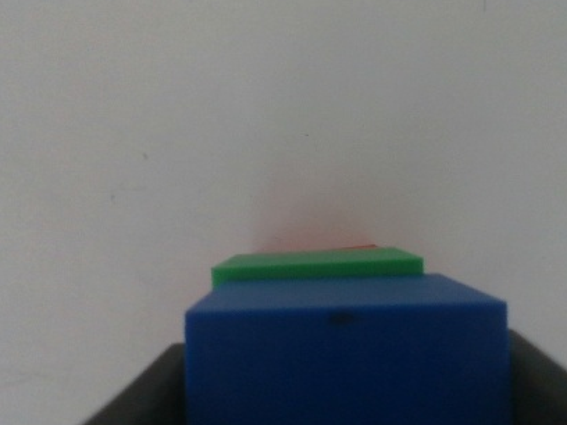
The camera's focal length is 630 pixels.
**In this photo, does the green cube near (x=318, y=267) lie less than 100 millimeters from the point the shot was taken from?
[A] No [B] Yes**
A

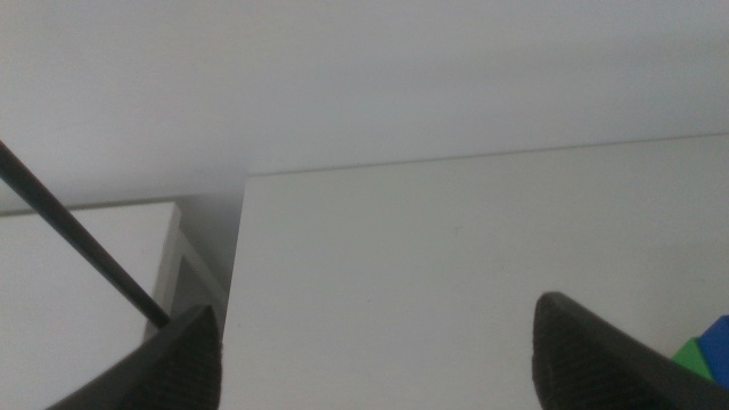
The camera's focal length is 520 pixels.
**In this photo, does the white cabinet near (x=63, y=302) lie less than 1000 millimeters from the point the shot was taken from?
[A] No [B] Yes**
B

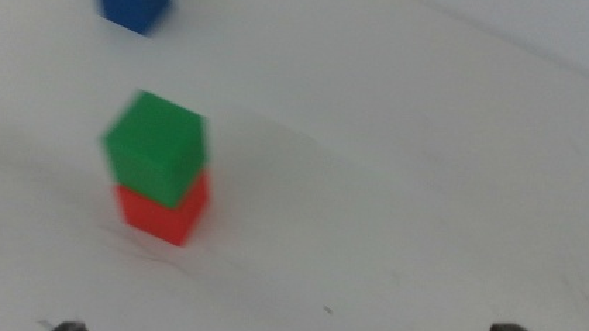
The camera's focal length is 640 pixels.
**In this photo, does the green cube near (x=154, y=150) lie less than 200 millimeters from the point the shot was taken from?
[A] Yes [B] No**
B

